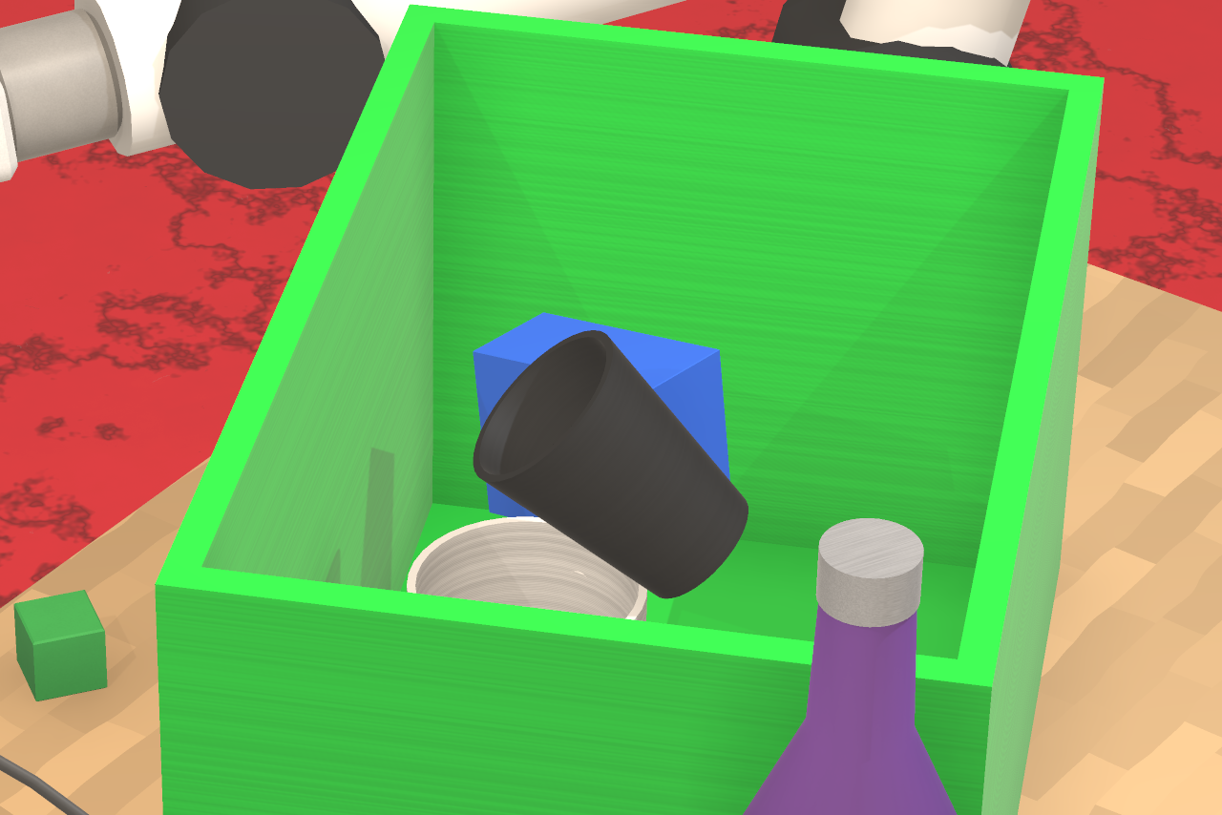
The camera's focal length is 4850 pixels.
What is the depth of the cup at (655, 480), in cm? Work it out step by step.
Real span: about 9.5 cm
Edge pixels: (511, 384), (740, 537)
Span in pixels = sqrt((740 - 511)^2 + (537 - 384)^2) = 275 px
Distance = focal length * real span / span in pixels = 4850 * 9.5 / 275 = 167.5 cm
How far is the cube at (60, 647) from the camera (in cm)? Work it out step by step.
Real span: about 3.7 cm
Edge pixels: (51, 597), (70, 694)
Span in pixels = sqrt((70 - 51)^2 + (694 - 597)^2) = 99 px
Distance = focal length * real span / span in pixels = 4850 * 3.7 / 99 = 181.3 cm
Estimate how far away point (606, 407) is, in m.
1.622
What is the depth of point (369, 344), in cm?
174.7
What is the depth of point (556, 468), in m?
1.621
